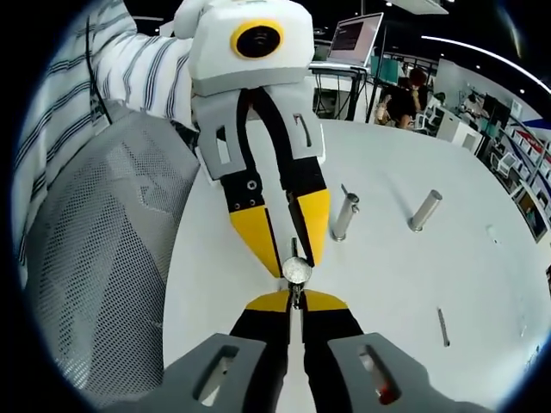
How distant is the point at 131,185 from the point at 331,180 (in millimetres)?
296

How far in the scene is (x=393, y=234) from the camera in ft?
0.688

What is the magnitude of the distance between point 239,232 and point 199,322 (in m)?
0.114

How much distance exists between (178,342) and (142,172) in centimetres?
22.0

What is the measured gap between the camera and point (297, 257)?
4.56 inches

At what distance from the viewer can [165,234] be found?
211 mm

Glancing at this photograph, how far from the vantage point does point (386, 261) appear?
18.4 centimetres

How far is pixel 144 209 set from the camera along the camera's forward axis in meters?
0.187

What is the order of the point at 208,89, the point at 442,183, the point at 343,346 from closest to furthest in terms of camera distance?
the point at 343,346 < the point at 208,89 < the point at 442,183

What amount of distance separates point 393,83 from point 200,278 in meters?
1.919

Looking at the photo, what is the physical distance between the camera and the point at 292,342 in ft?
0.422

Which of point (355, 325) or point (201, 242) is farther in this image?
point (201, 242)

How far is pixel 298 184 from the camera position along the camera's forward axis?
4.21 inches

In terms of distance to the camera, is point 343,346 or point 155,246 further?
point 155,246

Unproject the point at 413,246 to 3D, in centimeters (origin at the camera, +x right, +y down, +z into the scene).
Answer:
(16.8, 4.8, 19.7)

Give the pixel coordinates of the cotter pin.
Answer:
(294, 295)

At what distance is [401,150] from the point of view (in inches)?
15.15

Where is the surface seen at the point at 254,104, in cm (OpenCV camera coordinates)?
(-2.5, -7.9, 11.8)
